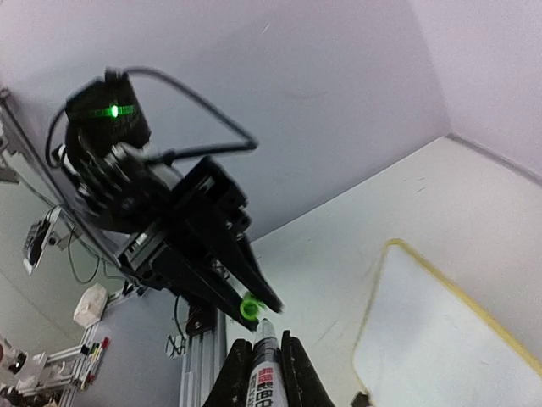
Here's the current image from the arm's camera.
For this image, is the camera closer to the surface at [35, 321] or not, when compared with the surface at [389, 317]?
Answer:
no
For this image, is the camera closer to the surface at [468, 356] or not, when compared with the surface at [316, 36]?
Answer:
yes
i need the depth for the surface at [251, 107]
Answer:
about 65.9 centimeters
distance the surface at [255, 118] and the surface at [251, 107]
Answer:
about 2.8 centimeters
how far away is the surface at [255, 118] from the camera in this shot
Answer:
about 67.1 centimeters
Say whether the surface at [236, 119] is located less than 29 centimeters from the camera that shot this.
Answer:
no
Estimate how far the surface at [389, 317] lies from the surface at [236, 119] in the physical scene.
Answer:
about 54.4 centimeters
